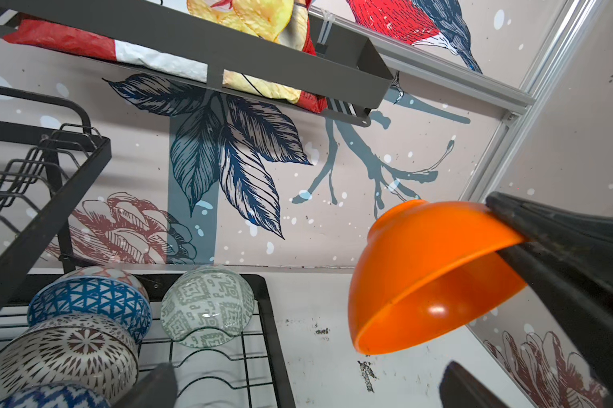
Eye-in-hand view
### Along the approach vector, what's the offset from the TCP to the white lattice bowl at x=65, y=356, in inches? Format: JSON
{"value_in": 5.1}

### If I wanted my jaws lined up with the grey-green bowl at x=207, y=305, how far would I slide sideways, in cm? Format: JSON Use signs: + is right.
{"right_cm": -14.9}

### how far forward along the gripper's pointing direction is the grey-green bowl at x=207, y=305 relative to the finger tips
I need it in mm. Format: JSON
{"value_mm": 247}

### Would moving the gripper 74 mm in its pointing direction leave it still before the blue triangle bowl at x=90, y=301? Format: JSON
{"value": true}

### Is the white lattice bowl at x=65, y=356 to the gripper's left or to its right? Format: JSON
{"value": "left"}

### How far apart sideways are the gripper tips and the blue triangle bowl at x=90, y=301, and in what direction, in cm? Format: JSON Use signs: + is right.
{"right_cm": -23.2}

